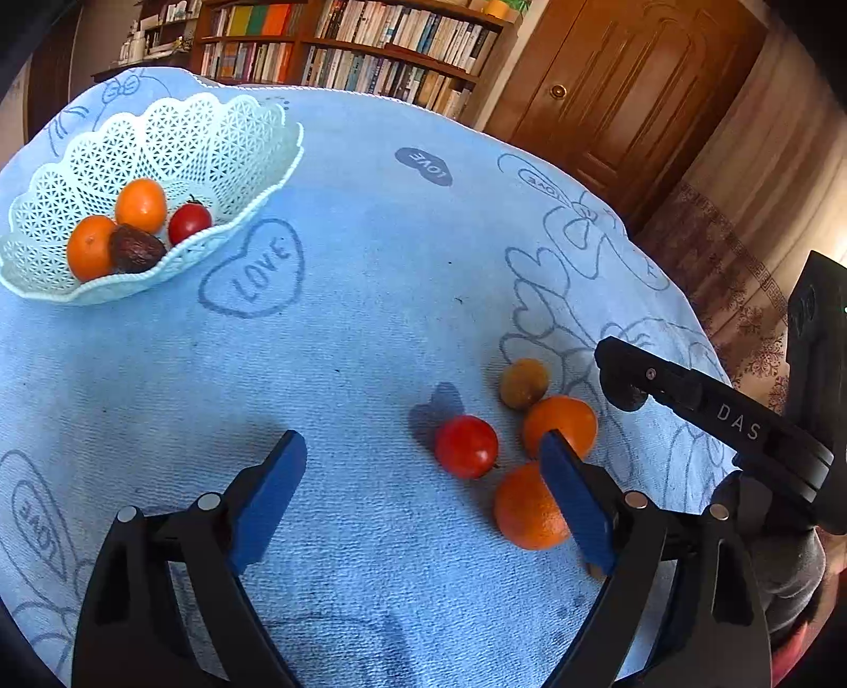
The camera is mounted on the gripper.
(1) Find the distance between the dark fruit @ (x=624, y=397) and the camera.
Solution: 15.4cm from the camera.
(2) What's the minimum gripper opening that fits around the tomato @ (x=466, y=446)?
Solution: 2.8cm wide.
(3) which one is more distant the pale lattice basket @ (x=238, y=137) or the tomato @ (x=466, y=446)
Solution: The pale lattice basket is further away.
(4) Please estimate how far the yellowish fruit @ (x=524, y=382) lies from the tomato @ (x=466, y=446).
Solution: Around 5.3cm.
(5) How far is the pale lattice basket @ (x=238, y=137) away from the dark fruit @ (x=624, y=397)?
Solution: I get 31.7cm.
